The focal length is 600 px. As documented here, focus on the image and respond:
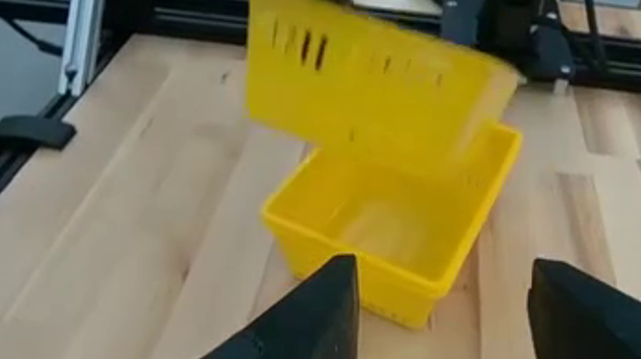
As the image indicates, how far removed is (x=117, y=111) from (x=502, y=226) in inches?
12.75

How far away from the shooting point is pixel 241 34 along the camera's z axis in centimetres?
58.9

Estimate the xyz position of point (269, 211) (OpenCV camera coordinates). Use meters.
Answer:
(-0.027, 0.018, 0.338)

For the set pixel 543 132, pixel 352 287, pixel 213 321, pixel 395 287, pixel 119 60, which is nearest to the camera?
pixel 352 287

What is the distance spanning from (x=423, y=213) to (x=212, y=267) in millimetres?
147

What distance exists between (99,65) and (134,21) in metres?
0.07

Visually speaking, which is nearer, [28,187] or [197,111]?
[28,187]

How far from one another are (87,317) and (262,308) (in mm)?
100

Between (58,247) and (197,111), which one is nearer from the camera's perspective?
(58,247)

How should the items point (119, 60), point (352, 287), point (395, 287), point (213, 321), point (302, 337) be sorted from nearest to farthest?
point (302, 337), point (352, 287), point (395, 287), point (213, 321), point (119, 60)

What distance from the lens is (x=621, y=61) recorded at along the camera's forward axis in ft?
1.85

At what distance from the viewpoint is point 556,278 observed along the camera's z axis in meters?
0.09

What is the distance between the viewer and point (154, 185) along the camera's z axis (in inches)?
17.70

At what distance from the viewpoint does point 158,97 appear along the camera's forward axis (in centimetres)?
53.0

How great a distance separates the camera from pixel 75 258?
0.40m

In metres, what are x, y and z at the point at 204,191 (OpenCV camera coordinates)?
(-0.082, 0.009, 0.446)

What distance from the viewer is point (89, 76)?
21.45 inches

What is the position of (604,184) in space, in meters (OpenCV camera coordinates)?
(0.225, 0.004, 0.450)

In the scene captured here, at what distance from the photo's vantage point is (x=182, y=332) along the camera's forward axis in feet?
1.18

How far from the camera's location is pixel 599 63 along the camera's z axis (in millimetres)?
547

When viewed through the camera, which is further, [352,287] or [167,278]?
[167,278]

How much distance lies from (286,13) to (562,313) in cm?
21.2

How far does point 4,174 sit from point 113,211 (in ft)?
0.30
